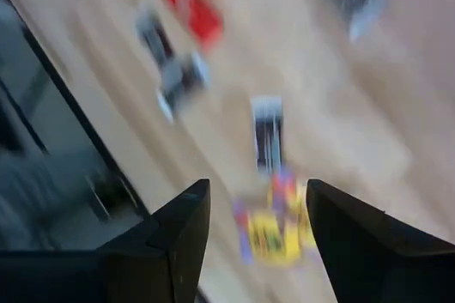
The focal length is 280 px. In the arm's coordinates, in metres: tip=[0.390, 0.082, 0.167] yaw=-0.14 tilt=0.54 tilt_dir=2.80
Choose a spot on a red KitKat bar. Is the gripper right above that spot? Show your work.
Red KitKat bar: pixel (193, 9)
Spot straight below the gripper: (347, 126)
Gap right in the picture ≈ -0.156 m
Gap up in the picture ≈ 0.107 m
Picture right, in the arm's axes = (cos(yaw), sin(yaw)) = (cos(-0.14), sin(-0.14)) = (0.990, -0.140)
Picture up, in the arm's axes = (-sin(yaw), cos(yaw)) = (0.140, 0.990)
Move = gap right × picture right + gap up × picture up = -0.156 × (0.990, -0.140) + 0.107 × (0.140, 0.990) = (-0.139, 0.128) m
New position = tip + move = (0.390, 0.082) + (-0.139, 0.128) = (0.251, 0.210) m
Distance to move = √((-0.139)² + 0.128²) = 0.189 m
Lined up (within 0.02 m)? 0.189 ≥ 0.02, so no
